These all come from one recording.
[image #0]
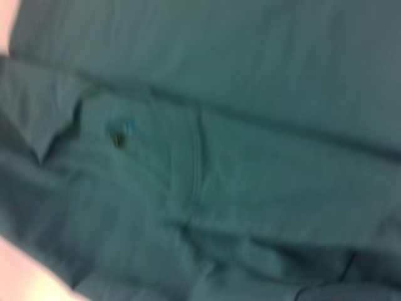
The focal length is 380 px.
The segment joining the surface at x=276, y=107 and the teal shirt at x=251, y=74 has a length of 38 mm.
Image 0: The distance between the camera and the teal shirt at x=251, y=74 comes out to 306 mm.
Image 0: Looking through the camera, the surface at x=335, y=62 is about 272 mm away.
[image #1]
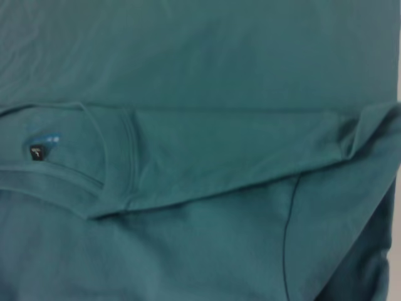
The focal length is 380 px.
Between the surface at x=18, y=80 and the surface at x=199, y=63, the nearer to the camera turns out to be the surface at x=199, y=63.
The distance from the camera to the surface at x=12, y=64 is 413 mm.
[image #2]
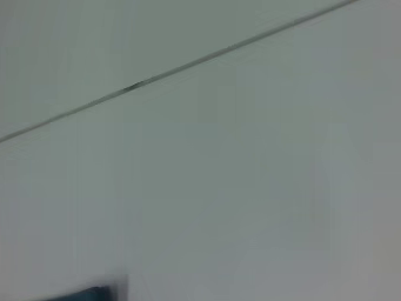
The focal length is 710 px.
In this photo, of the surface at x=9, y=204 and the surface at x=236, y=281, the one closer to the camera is the surface at x=236, y=281.
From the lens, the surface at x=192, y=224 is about 391 mm away.
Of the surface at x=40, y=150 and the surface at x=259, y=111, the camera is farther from the surface at x=40, y=150.
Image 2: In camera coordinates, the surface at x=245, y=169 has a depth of 383 mm.
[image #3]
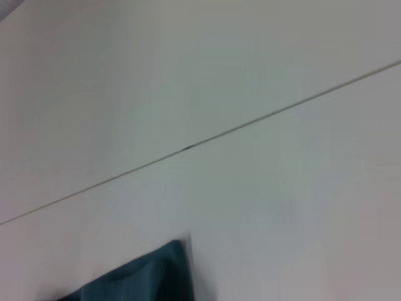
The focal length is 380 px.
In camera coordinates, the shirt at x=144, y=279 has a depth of 399 mm.
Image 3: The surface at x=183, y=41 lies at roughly 530 mm from the camera.
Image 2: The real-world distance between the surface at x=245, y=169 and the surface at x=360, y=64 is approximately 80 mm.
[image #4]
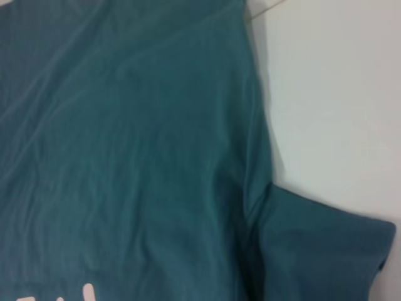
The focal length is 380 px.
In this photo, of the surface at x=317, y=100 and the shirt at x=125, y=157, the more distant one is the shirt at x=125, y=157.
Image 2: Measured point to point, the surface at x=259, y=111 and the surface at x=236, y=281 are 91 mm apart.
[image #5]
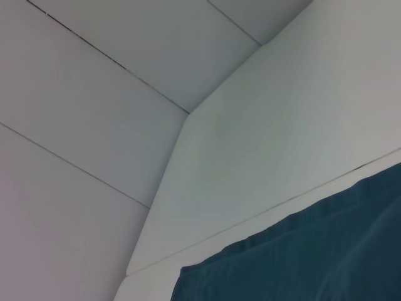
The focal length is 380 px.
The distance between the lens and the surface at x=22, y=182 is 941 mm.
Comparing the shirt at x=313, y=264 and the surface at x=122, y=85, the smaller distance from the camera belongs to the shirt at x=313, y=264.
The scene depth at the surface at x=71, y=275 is 931 mm.
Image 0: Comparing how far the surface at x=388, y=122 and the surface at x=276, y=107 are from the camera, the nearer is the surface at x=388, y=122.
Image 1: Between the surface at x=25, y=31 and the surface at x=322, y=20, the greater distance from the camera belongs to the surface at x=25, y=31.
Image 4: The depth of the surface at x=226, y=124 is 298 mm.
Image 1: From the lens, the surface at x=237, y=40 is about 336 mm away.
